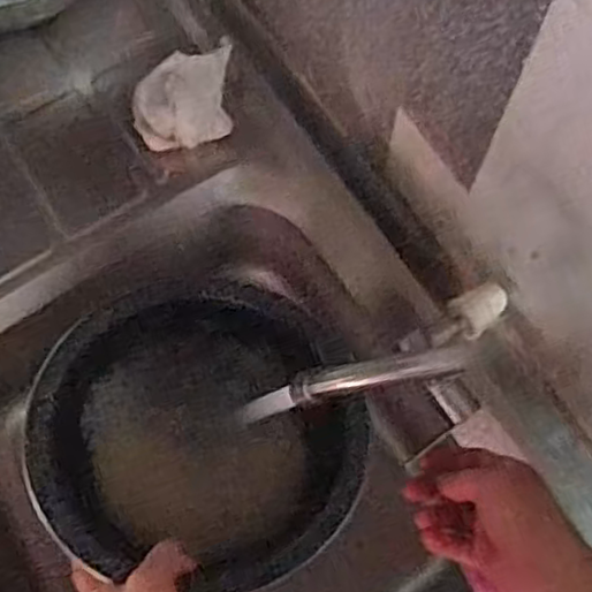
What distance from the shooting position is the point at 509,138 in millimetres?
524

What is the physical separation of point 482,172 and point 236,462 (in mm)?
296

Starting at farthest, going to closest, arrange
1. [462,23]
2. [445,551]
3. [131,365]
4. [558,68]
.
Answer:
1. [131,365]
2. [445,551]
3. [462,23]
4. [558,68]

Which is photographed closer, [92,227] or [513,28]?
[513,28]

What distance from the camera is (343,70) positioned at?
2.312 feet

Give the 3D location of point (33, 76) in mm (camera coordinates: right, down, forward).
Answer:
(-263, -220, 812)

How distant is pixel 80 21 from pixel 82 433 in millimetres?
453

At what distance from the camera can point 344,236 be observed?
76.4cm

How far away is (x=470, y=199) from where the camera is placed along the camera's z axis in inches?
24.33

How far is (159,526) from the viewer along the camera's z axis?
0.624m

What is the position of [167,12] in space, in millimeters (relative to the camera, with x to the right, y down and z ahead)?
(-134, -296, 845)

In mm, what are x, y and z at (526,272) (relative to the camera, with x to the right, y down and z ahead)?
(173, -18, 602)

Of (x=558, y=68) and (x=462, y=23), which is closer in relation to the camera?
(x=558, y=68)

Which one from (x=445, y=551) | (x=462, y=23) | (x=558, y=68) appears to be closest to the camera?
(x=558, y=68)

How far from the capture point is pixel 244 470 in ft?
2.126

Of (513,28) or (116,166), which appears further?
(116,166)

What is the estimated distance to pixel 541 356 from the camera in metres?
0.666

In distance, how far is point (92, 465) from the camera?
2.036 feet

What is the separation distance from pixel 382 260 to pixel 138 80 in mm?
310

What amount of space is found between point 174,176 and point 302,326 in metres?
0.244

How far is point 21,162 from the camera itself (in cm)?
77.9

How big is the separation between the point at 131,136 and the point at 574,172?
45.6 cm

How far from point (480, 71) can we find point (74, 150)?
1.413 feet
